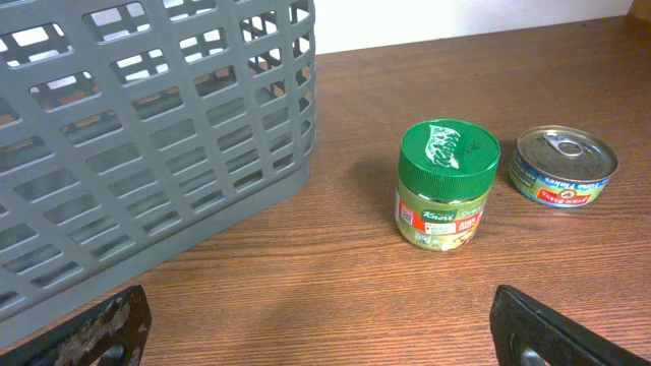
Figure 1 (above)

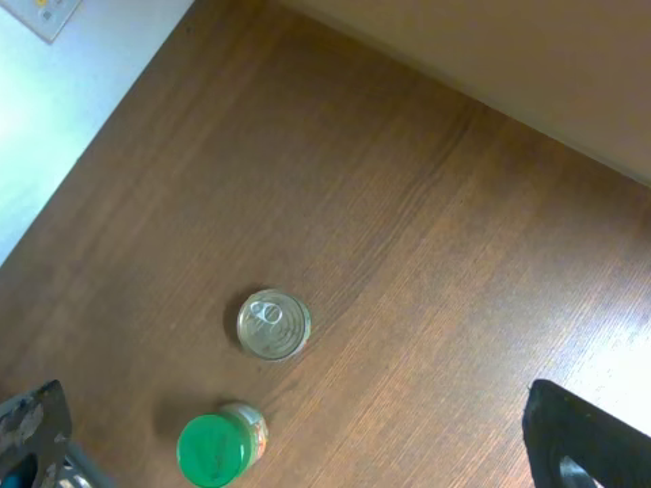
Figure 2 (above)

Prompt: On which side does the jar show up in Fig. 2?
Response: left

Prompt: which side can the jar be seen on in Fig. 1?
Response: right

